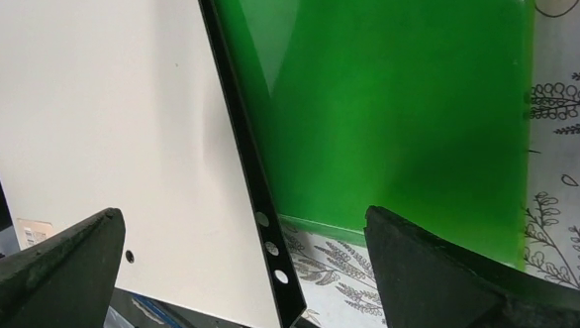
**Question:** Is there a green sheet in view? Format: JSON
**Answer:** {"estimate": true}

